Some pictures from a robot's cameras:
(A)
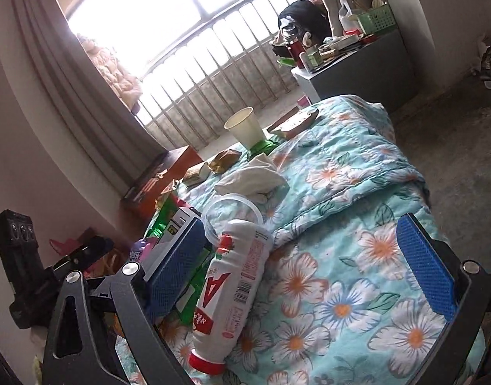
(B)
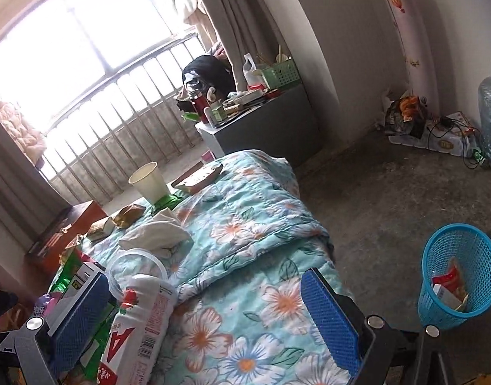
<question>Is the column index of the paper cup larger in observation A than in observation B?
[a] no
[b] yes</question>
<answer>[b] yes</answer>
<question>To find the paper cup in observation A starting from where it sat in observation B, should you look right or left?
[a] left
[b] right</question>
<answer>[b] right</answer>
